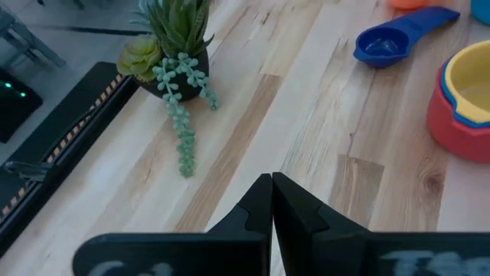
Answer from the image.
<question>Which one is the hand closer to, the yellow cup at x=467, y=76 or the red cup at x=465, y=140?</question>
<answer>The red cup is nearest.</answer>
